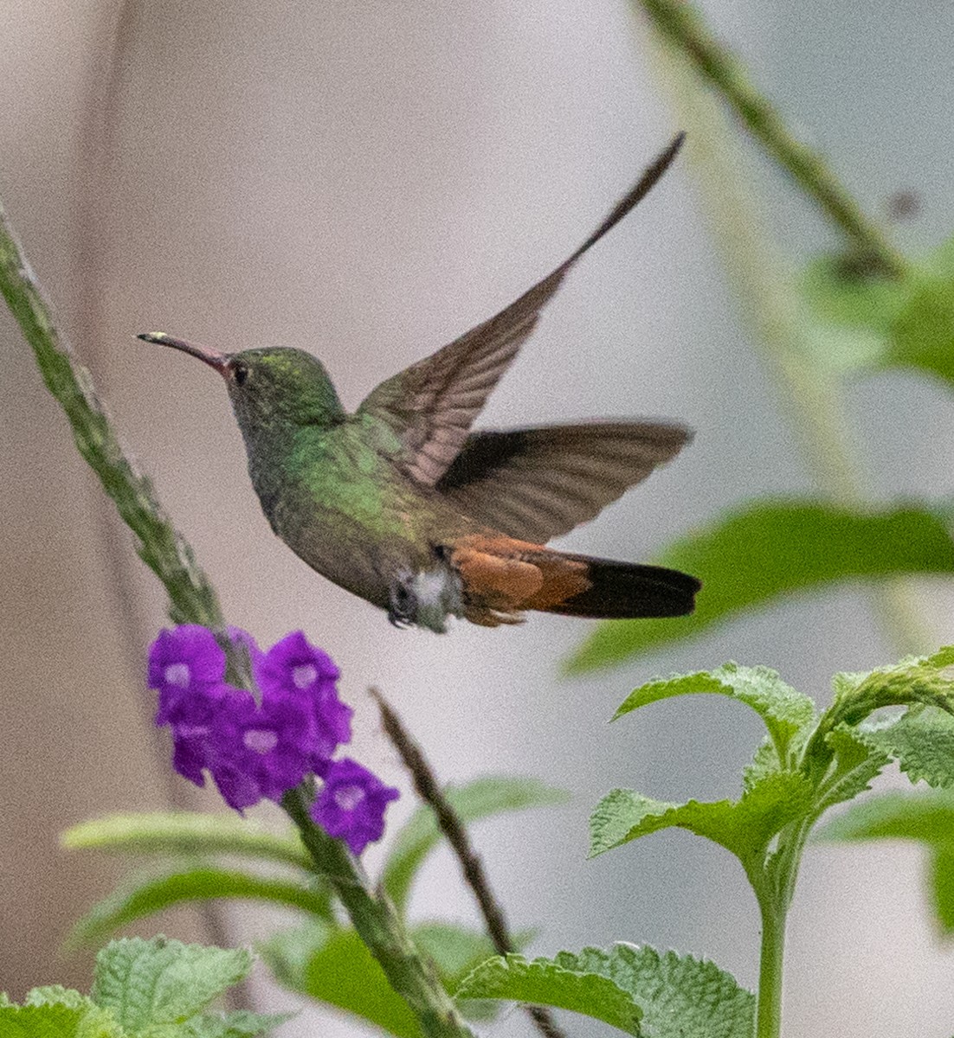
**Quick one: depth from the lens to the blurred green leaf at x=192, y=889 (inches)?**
14.4 inches

